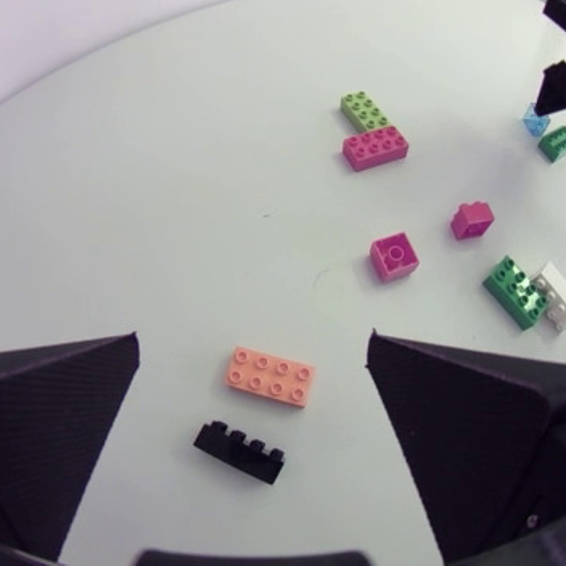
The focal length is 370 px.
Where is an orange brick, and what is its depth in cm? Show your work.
Location: (275, 378)
Edges: (229, 365), (310, 387)
Span in the image = √((310 − 229)² + (387 − 365)²) = 84 px
Actual span ≈ 6.2 cm
Depth = focal length × actual span / span in the image = 370 × 6.2 / 84 = 27.3 cm
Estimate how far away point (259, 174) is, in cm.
36.8
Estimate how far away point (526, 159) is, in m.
0.336
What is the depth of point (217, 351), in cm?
29.1
